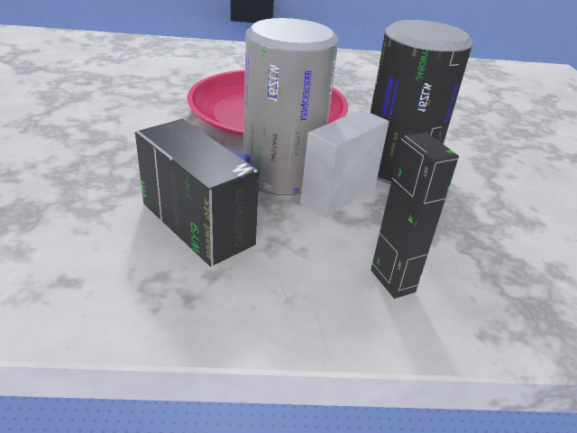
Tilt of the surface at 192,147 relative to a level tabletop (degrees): 0
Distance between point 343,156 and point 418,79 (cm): 8.3
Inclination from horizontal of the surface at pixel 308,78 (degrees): 90
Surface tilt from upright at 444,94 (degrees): 0
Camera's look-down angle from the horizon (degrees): 36
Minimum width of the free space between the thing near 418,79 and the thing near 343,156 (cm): 1.1
